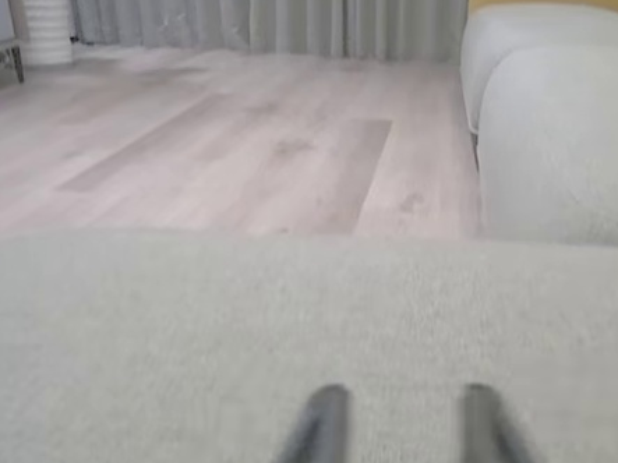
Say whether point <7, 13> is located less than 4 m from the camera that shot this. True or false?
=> true
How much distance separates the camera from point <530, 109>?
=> roughly 1.01 m
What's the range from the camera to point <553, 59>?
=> roughly 1.28 m
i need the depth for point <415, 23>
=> roughly 3.60 m
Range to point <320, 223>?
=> roughly 1.50 m
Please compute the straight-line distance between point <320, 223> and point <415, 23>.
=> roughly 2.39 m
